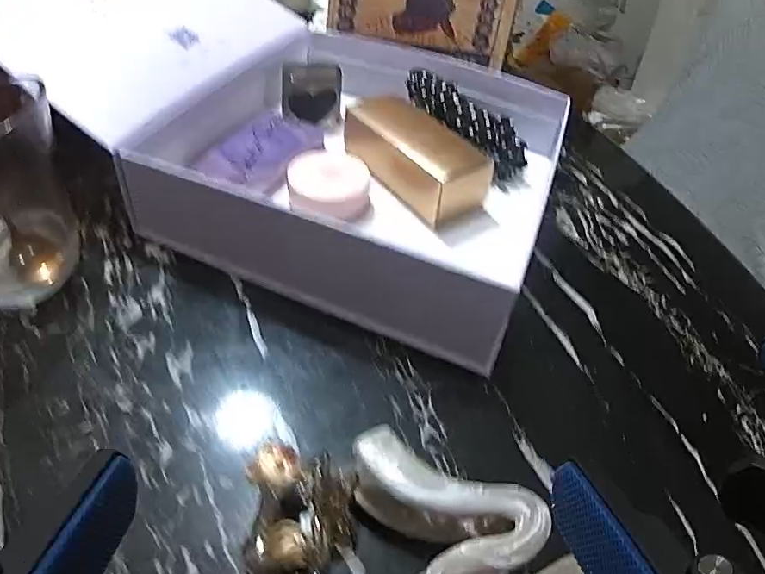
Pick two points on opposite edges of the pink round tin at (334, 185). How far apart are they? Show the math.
Physical size ≈ 4.9 cm
Endpoints: (286, 184), (370, 187)
Size in the image = √((370 - 286)² + (187 - 184)²) = 84 px
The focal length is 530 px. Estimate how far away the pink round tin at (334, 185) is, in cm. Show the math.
Distance from the camera = focal length × physical size / size in the image = 530 × 4.9 / 84 = 30.9 cm
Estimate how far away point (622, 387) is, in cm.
25.1
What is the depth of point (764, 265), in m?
0.642
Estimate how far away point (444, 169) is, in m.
0.294
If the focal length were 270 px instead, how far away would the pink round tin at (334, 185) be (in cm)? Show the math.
Distance from the camera = focal length × physical size / size in the image = 270 × 4.9 / 84 = 15.8 cm
